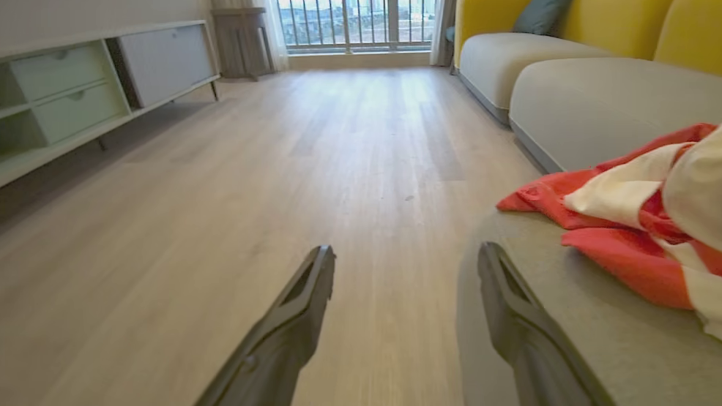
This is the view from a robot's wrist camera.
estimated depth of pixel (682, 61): 1.27 metres.
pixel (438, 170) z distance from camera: 1.42 metres.
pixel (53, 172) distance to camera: 1.73 metres.
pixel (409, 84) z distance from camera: 2.86 metres.
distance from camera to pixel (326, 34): 3.93 metres.
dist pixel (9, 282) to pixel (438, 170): 1.33 metres.
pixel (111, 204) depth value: 1.39 metres.
